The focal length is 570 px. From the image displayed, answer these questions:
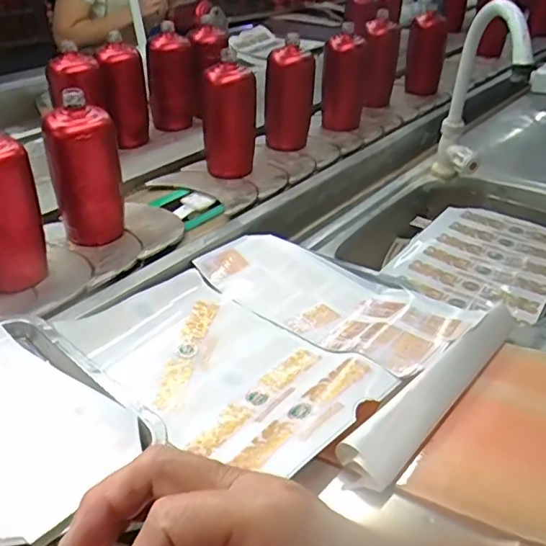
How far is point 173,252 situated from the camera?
2.393 feet

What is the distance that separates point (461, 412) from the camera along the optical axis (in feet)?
1.656

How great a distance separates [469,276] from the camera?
2.561ft

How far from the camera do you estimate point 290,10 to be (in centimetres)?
250.1

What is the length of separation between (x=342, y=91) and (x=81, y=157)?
0.612 m

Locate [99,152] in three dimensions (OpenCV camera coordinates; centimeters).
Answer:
(-20.7, -14.4, 67.8)

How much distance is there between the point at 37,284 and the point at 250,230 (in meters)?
0.283

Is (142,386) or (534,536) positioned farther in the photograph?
(142,386)

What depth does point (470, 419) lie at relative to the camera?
49.6 cm

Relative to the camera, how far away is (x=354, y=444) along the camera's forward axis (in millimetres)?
454

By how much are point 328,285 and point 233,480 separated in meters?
0.487

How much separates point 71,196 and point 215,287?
0.214 meters

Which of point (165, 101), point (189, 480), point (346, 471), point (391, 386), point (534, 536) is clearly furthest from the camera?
point (165, 101)

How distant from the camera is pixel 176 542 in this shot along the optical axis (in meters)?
0.191

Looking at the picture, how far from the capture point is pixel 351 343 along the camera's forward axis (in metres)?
0.584

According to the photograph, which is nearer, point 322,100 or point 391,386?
point 391,386

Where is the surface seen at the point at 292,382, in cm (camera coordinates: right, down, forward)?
(1.9, 10.4, 54.4)

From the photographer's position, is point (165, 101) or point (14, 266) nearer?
point (14, 266)

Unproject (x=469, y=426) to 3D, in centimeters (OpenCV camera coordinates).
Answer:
(16.8, 13.2, 48.8)

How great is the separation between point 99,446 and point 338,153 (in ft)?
2.486

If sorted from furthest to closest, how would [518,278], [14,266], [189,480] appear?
[518,278], [14,266], [189,480]

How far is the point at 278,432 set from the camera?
1.560ft

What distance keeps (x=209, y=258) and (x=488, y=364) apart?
0.349 metres
